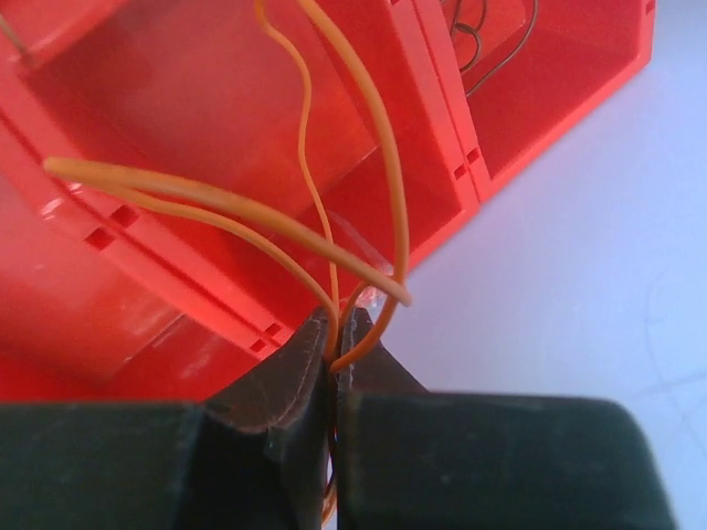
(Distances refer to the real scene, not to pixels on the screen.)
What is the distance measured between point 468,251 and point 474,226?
0.015m

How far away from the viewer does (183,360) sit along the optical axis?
0.259 metres

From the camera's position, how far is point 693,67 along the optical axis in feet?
0.778

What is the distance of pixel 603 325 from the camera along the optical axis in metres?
0.193

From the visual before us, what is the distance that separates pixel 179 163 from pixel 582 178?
19.6 centimetres

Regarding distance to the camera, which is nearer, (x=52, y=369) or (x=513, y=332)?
(x=513, y=332)

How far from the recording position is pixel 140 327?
0.268 m

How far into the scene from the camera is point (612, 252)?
0.207m

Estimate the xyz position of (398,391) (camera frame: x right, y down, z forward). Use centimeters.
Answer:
(0.8, 2.2, 8.2)

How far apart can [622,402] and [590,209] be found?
9.1 centimetres

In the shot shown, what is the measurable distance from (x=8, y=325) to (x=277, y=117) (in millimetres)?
165

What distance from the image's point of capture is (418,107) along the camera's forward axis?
191 millimetres

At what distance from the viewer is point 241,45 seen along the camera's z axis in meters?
0.210

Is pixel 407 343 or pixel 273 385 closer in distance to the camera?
pixel 273 385

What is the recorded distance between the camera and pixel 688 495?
155mm

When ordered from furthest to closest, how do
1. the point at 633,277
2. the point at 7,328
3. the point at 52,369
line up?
the point at 52,369
the point at 7,328
the point at 633,277

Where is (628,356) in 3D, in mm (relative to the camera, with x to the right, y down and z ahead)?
(107, 35, 184)

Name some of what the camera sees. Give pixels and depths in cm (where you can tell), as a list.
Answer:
- dark wire (477, 46)
- thin orange wire (220, 204)
- red bins (165, 99): 20.6 cm
